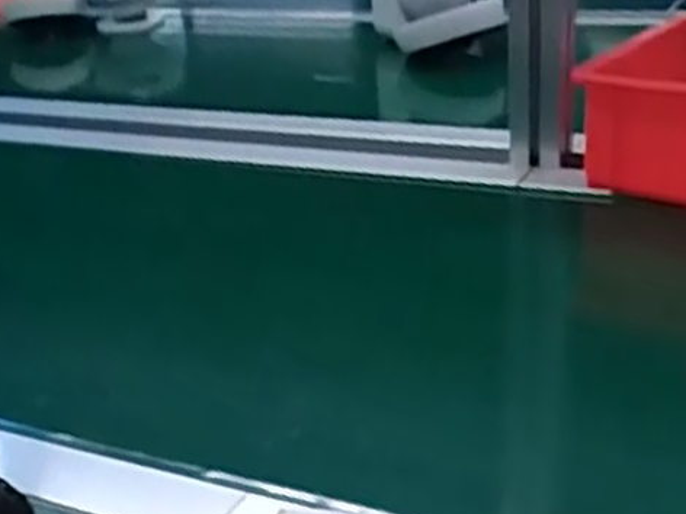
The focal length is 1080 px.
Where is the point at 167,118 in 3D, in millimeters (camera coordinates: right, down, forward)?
(-170, -135, 1051)

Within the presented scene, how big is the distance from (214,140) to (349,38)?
0.923 ft

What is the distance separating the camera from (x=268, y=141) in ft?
3.284

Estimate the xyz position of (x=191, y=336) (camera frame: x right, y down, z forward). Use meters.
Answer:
(-0.125, 0.065, 0.883)

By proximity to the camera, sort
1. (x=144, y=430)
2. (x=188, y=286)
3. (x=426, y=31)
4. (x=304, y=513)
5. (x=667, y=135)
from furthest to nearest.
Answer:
(x=426, y=31)
(x=188, y=286)
(x=144, y=430)
(x=667, y=135)
(x=304, y=513)

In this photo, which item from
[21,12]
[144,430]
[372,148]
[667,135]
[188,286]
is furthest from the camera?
[21,12]

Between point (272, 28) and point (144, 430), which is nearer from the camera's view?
point (144, 430)

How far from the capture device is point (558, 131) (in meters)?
0.813

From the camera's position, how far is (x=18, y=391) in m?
0.726

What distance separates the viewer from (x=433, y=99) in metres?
1.207

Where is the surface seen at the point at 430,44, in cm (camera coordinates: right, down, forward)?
(9.2, -22.3, 115.3)

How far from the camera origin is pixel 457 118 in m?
1.218

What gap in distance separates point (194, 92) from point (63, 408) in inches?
26.49

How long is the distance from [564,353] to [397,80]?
391 millimetres

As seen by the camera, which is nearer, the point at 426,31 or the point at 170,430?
the point at 170,430

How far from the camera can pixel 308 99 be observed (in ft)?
4.197

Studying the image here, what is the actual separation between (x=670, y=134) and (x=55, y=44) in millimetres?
917

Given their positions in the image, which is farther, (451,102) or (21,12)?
(21,12)

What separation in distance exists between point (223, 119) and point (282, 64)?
0.237 m

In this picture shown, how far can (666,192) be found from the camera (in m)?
0.731

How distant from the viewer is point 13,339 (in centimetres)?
77.4

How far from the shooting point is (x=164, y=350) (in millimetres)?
861

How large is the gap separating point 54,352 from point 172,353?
0.105m
